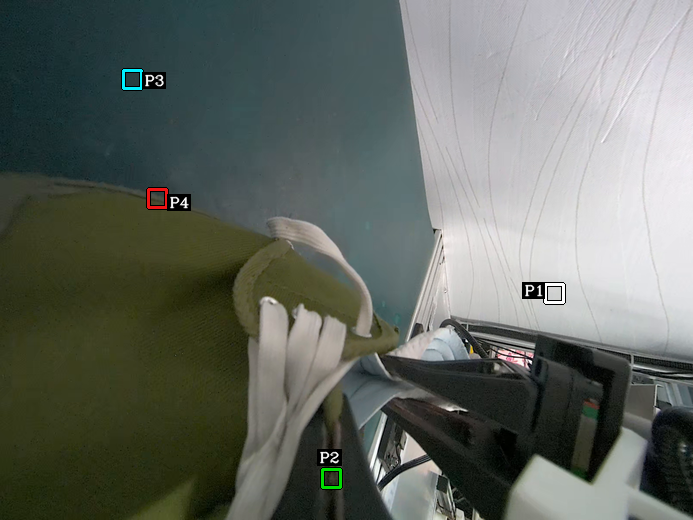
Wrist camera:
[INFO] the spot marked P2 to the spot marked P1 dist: 692 mm.
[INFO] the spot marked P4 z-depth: 120 mm.
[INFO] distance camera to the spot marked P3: 108 mm.
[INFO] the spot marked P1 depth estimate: 618 mm.
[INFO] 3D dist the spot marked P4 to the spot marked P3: 44 mm.
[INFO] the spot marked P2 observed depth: 67 mm.
